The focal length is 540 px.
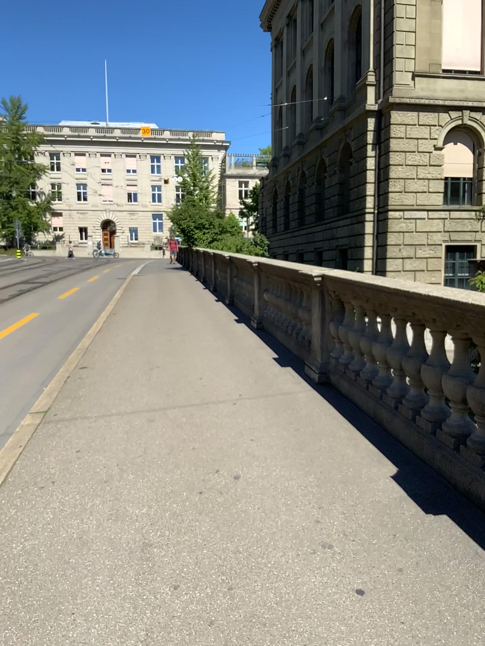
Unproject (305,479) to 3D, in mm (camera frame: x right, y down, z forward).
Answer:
(359, 916, 3141)

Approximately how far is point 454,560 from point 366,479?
31.7 inches

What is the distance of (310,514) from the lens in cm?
274

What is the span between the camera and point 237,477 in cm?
321

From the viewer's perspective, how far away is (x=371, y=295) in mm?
3949

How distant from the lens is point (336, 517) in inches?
107

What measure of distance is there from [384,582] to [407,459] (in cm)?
125

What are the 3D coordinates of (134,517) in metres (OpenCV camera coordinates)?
(-0.56, 1.01, 2.80)

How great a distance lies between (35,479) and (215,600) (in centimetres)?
161

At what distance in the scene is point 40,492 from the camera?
3.11m

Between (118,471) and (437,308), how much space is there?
213cm

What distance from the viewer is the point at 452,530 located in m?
2.56

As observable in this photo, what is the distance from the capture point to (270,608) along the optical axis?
2.09m

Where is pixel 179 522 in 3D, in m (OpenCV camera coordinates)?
(-0.32, 1.01, 2.73)

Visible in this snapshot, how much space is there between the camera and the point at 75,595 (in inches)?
86.8

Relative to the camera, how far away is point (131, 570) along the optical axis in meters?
2.35
